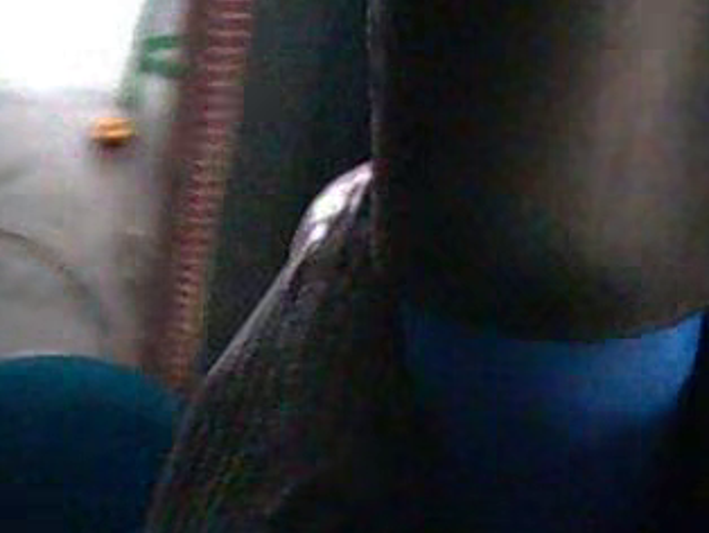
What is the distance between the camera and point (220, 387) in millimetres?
70

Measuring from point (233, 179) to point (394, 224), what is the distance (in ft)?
3.137

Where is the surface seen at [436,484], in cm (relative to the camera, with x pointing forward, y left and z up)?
(7.0, -0.6, -1.6)

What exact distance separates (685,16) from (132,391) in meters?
0.944

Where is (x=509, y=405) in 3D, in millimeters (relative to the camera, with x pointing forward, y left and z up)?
(64, -11, -9)

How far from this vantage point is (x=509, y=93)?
55 millimetres

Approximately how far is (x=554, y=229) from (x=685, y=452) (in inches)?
0.89

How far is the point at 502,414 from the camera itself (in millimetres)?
65

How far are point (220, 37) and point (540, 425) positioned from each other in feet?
2.927

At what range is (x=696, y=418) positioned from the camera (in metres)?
0.067

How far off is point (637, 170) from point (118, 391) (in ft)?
3.105

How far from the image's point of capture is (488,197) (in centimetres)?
5.7

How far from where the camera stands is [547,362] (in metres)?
0.061

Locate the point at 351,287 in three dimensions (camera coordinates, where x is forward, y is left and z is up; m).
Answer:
(0.070, 0.000, -0.001)

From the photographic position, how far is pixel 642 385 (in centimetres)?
6.3

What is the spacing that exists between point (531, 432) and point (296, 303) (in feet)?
0.065

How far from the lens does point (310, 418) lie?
6.4cm

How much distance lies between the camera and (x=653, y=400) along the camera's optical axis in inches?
2.51
